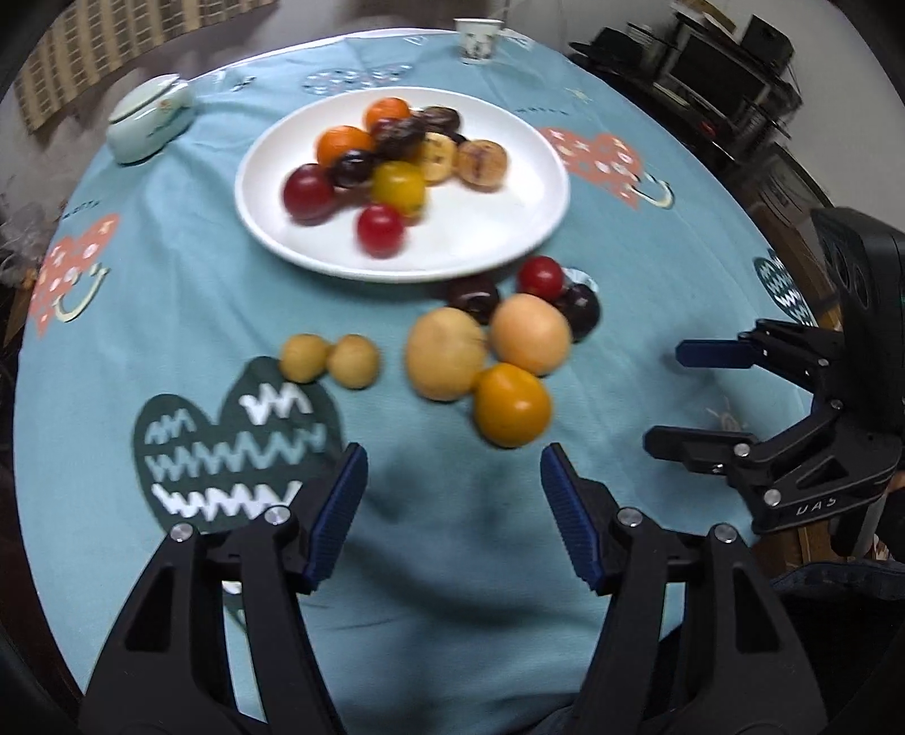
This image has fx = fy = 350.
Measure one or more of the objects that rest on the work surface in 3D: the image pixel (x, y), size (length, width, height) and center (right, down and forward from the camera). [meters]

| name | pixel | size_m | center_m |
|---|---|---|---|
| beige round fruit | [446, 350] | [0.040, 0.036, 0.036] | [-0.005, -0.003, 0.171] |
| beige round fruit | [304, 357] | [0.026, 0.021, 0.016] | [-0.076, -0.003, 0.171] |
| beige round fruit | [354, 362] | [0.025, 0.024, 0.017] | [-0.049, -0.001, 0.174] |
| beige round fruit | [528, 333] | [0.043, 0.032, 0.035] | [0.038, -0.012, 0.182] |

